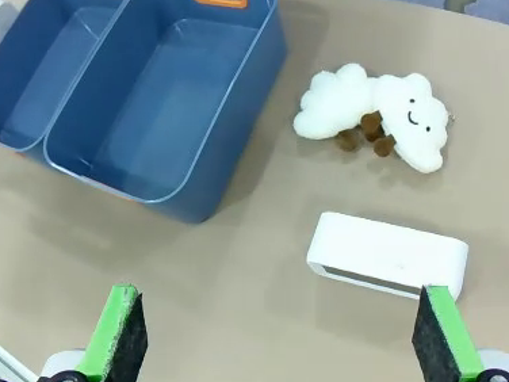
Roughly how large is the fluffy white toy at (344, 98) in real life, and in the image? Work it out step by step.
Real span ~ 8.0 cm
Edge pixels: (299, 112), (371, 91)
Span in pixels = sqrt((371 - 299)**2 + (112 - 91)**2) = 75 px
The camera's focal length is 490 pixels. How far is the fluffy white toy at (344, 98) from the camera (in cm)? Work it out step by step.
Depth = focal length * real span / span in pixels = 490 * 8.0 / 75 = 52.3 cm
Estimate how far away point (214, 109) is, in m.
0.582
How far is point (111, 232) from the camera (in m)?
0.563
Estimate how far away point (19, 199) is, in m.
0.626
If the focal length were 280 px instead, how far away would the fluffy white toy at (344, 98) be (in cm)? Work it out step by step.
Depth = focal length * real span / span in pixels = 280 * 8.0 / 75 = 29.9 cm
